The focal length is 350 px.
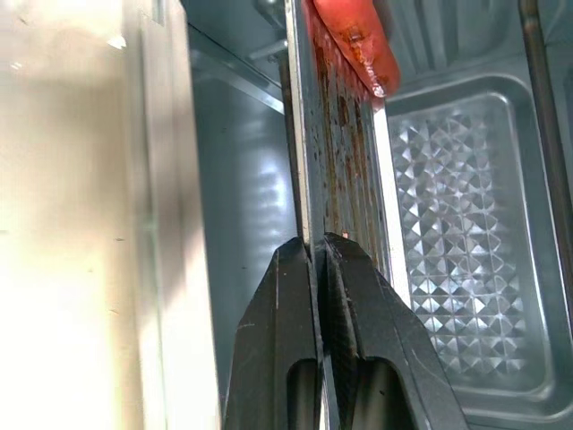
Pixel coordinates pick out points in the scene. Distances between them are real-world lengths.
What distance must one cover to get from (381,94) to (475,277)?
0.195 m

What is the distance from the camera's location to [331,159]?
12.1 cm

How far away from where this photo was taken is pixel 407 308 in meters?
0.069

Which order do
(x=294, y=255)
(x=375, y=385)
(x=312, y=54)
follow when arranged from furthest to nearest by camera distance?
(x=312, y=54) → (x=294, y=255) → (x=375, y=385)

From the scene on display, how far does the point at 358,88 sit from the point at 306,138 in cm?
9.7

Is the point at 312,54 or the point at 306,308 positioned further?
the point at 312,54

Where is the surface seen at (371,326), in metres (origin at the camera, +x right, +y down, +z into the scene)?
(0.016, 0.020, 0.063)

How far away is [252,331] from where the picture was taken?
0.067 m

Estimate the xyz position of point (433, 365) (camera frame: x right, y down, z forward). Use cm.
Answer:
(2.6, 2.6, 6.0)

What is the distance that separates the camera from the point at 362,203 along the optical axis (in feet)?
0.544

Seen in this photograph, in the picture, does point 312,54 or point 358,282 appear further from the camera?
point 312,54

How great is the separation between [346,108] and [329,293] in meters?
0.101

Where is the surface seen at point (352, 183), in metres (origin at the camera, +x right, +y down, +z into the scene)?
(0.030, -0.014, 0.150)

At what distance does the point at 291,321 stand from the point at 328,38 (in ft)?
0.373

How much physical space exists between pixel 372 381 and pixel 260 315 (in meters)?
0.023

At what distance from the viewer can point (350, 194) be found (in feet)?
0.469

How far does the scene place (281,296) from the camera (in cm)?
7.1

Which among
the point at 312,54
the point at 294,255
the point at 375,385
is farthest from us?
the point at 312,54

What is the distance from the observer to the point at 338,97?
5.66 inches

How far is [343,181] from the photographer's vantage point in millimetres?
134

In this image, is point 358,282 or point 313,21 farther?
point 313,21

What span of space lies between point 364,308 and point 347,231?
0.065 m

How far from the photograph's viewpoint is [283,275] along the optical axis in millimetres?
77
